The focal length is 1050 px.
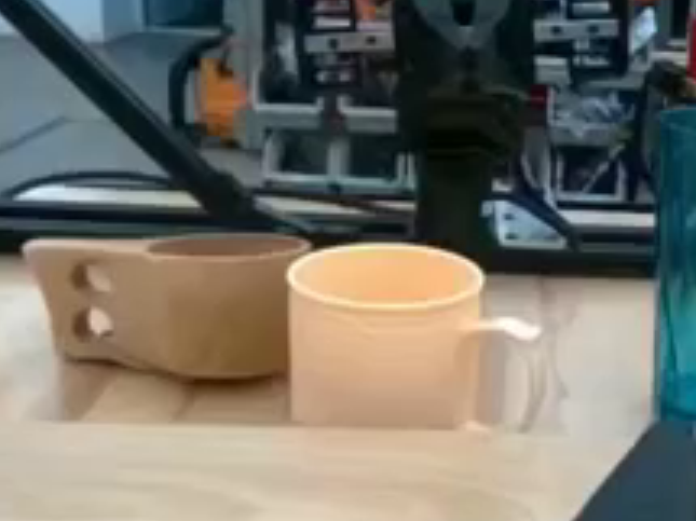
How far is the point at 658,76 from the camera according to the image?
2.323 metres

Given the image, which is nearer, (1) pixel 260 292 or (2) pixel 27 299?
(1) pixel 260 292

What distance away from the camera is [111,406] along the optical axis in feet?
1.823

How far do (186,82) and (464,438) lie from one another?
14.205ft

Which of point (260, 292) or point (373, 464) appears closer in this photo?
point (373, 464)

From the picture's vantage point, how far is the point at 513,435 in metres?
0.424

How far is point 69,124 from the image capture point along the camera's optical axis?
14.795ft

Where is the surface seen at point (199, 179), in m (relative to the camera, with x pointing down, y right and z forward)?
(-0.055, -0.096, 0.757)

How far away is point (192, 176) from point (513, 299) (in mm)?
234

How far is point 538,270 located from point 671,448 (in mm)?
670

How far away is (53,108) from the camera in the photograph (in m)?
4.731

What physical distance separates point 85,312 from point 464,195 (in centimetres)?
26.8

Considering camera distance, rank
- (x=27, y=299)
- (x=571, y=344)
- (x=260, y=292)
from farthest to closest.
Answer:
(x=27, y=299)
(x=571, y=344)
(x=260, y=292)

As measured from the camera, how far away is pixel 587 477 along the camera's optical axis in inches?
15.20

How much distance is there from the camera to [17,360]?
61.2 centimetres

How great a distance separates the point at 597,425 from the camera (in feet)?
1.717

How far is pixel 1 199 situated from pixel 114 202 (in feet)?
0.288

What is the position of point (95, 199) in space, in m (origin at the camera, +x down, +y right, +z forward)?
(-0.047, -0.187, 0.874)

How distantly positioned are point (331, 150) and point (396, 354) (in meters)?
1.907

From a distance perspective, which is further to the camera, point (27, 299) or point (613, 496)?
point (27, 299)

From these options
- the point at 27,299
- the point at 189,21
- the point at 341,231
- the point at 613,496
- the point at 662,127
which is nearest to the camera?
the point at 613,496

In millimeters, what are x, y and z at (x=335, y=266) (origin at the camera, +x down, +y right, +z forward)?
(3, -3, 495)

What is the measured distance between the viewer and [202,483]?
1.288ft
